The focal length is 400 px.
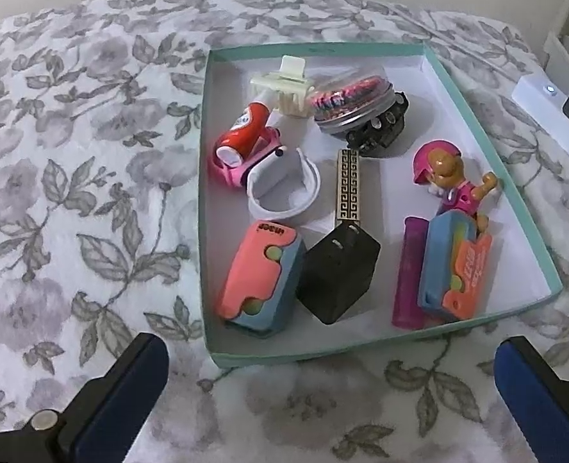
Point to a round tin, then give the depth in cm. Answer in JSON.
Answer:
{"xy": [357, 111], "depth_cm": 28.4}

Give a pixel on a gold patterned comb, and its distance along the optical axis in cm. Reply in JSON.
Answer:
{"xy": [348, 186], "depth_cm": 27.9}

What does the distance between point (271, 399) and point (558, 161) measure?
0.354m

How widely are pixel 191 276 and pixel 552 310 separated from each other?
26.8 centimetres

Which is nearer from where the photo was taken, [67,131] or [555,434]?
[555,434]

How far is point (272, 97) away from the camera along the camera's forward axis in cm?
31.8

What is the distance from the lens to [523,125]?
358mm

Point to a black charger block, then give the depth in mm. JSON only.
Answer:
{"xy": [344, 276], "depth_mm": 207}

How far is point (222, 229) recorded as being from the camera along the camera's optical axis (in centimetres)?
28.2

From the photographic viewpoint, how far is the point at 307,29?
0.444m

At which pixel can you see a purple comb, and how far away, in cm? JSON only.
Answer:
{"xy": [408, 270], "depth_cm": 25.5}

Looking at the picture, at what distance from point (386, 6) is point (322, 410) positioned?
0.523 meters

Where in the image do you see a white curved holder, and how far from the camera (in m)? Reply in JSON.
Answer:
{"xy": [286, 186], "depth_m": 0.305}

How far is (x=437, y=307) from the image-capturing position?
0.728 ft

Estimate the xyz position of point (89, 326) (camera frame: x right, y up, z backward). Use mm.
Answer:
(-136, -65, -243)

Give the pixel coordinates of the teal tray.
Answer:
(373, 337)

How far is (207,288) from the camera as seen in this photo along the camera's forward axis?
0.247 meters

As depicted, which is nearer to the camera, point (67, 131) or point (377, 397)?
point (377, 397)

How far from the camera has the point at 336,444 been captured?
0.205 meters

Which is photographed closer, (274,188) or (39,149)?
(274,188)

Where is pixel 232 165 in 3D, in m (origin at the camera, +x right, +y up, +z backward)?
(-0.040, 0.050, -0.297)

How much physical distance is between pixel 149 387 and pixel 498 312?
21.6 cm

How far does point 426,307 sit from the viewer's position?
0.225 metres
